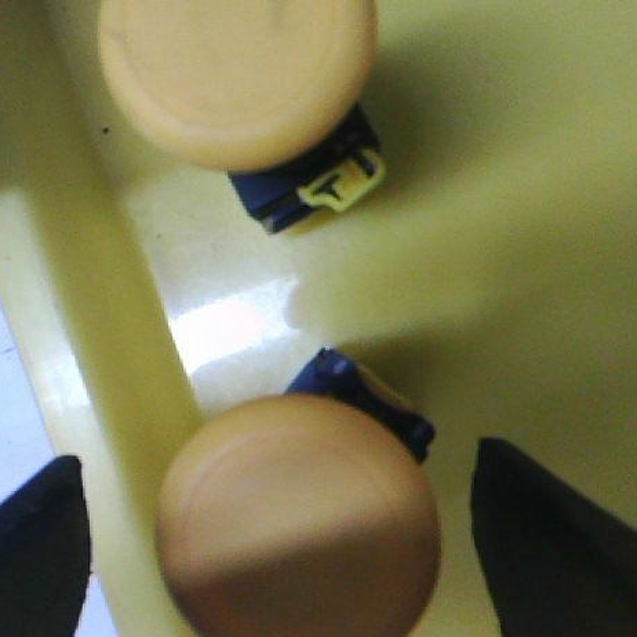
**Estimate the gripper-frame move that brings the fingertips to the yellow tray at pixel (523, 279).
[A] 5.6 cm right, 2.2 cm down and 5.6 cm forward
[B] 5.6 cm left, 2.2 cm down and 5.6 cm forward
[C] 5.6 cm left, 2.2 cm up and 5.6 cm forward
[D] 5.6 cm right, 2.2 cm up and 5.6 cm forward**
[D]

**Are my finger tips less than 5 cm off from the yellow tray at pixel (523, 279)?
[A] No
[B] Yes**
[A]

